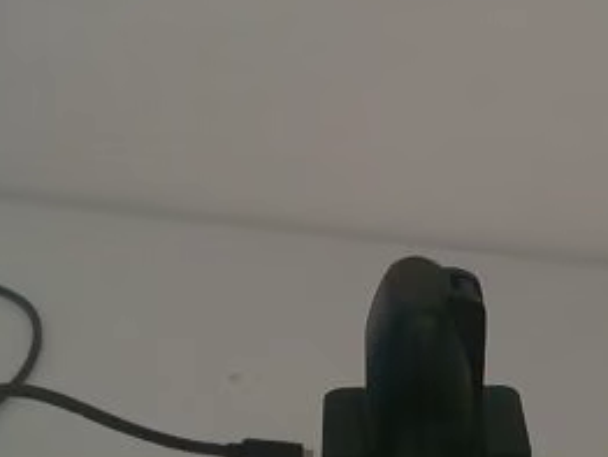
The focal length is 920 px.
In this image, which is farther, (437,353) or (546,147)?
(546,147)

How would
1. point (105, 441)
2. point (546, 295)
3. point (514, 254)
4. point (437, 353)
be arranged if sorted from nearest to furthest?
point (437, 353), point (105, 441), point (546, 295), point (514, 254)

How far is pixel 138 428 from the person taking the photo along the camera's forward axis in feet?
1.462

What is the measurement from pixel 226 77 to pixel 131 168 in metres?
0.110

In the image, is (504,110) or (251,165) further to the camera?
(251,165)

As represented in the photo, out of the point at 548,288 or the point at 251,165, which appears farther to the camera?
the point at 251,165

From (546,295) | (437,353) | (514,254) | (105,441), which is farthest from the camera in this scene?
(514,254)

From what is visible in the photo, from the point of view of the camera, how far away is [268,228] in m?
0.640

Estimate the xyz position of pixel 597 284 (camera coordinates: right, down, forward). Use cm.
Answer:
(18.2, 3.5, 55.5)

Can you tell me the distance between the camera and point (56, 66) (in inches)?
25.36

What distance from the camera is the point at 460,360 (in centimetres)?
15.3

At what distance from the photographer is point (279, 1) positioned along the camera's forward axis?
56.6 centimetres

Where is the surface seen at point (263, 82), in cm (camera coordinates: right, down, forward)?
(-2.5, -9.4, 59.7)

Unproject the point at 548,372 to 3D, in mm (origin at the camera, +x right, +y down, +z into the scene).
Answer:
(129, 76, 474)

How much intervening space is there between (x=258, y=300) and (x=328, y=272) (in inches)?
2.06

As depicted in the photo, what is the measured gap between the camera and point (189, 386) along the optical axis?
1.574 ft

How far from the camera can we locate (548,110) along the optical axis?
21.33 inches

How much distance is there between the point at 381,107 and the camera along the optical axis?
0.578 meters

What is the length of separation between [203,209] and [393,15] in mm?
206

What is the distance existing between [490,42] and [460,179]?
9.3 centimetres

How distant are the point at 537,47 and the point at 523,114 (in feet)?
0.142

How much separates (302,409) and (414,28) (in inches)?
9.32

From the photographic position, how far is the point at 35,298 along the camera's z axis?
22.33 inches
